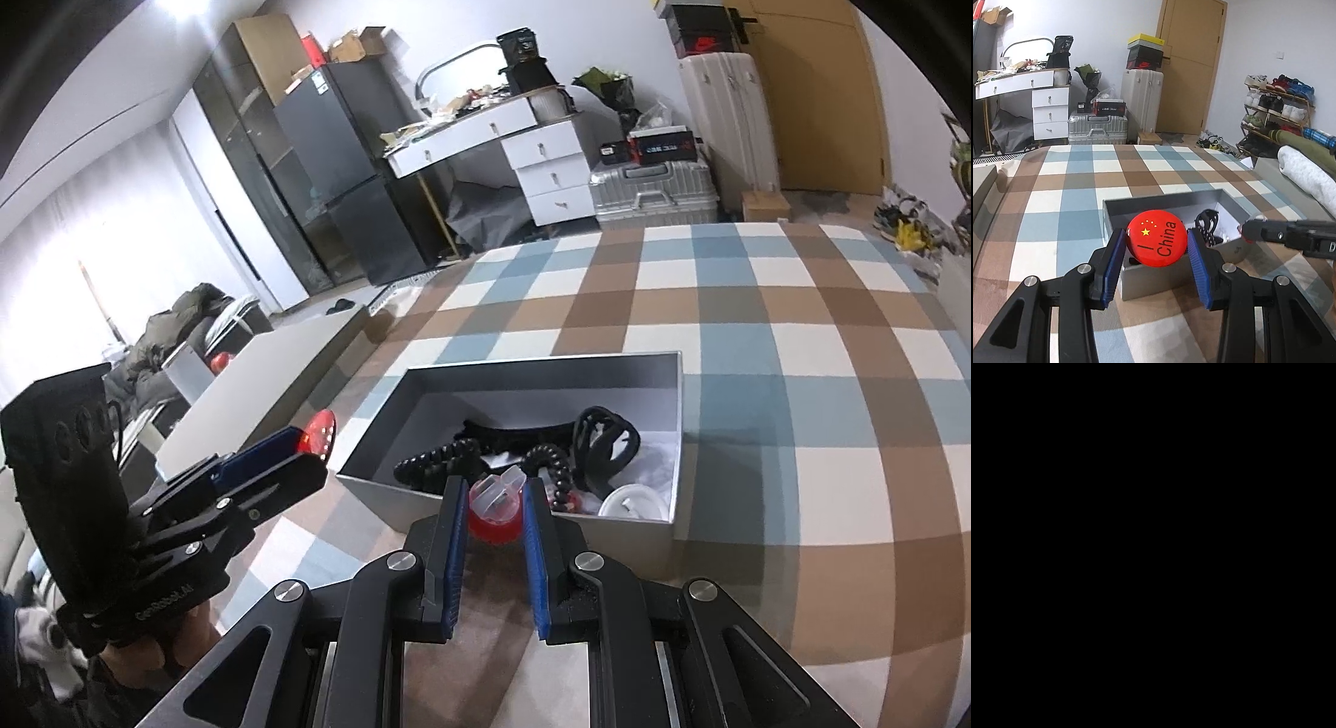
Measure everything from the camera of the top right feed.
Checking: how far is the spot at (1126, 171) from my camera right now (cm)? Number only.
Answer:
41.8
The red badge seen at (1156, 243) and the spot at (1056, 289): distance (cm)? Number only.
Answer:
7.0
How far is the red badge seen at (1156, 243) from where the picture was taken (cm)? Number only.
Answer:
11.6
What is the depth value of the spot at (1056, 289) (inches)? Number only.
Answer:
2.5
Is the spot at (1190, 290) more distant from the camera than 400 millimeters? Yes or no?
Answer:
No
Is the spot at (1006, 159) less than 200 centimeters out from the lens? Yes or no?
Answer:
Yes
